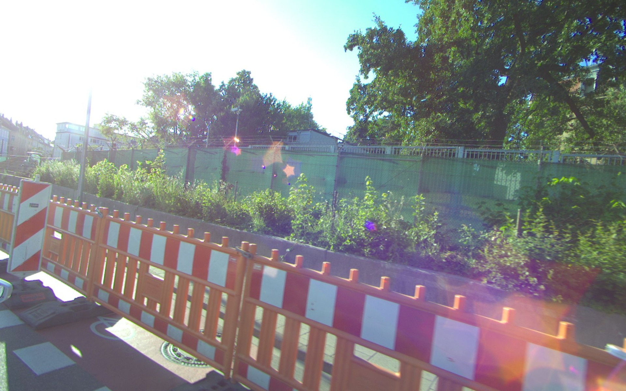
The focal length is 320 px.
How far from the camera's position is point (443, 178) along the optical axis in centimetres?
755

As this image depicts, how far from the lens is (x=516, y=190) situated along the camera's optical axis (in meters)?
6.69

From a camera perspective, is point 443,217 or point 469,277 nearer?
point 469,277

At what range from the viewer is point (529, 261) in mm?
3753

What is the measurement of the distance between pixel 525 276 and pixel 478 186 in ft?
11.9

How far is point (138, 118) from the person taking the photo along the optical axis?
60.3 metres

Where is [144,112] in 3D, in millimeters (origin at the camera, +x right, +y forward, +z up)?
(-32754, 62083, 16978)

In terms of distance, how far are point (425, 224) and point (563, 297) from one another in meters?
3.32

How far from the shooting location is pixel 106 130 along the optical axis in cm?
4943

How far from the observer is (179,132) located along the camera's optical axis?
55.3 metres

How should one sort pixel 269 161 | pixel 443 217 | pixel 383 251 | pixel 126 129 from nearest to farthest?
pixel 383 251, pixel 443 217, pixel 269 161, pixel 126 129

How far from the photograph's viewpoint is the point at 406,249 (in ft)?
17.5

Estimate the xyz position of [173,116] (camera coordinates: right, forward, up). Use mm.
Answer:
(-23653, 54212, 14232)

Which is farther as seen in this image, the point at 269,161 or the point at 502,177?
the point at 269,161

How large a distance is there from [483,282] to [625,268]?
56.5 inches

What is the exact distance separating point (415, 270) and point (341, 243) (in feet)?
4.38

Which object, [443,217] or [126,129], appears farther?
[126,129]

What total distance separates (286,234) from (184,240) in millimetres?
2637

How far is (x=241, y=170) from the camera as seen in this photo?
38.2 feet

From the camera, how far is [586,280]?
3.63m

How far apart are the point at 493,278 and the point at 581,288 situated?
0.91 m

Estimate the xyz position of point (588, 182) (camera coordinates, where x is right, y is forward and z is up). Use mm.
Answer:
(5145, 6037, 394)

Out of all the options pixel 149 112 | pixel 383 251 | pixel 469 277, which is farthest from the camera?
pixel 149 112
